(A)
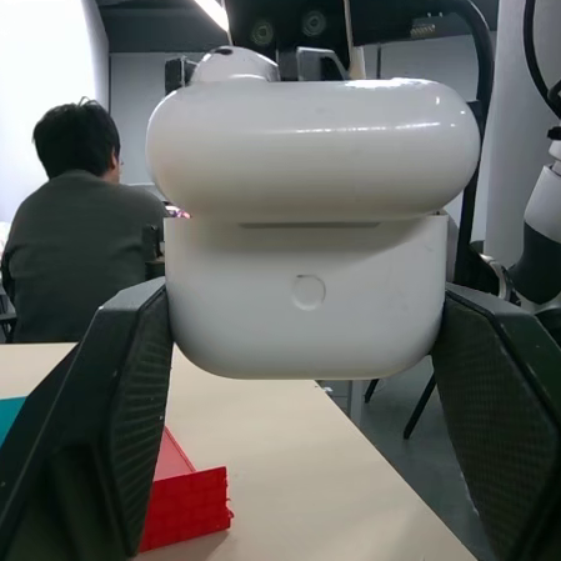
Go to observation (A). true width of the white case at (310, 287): 47mm
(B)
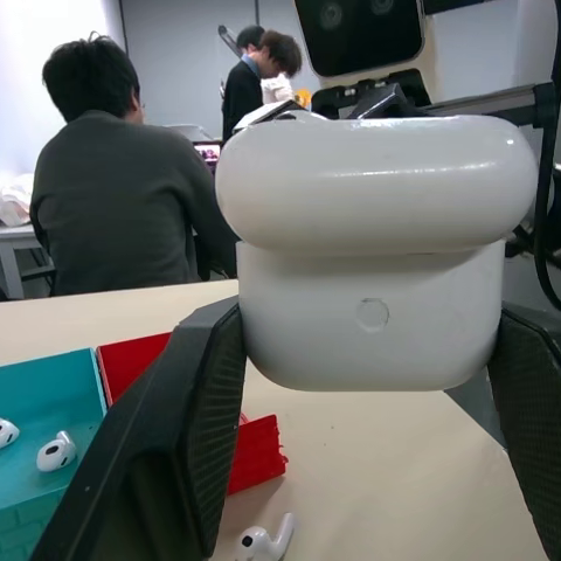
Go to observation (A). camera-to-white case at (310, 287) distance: 85mm
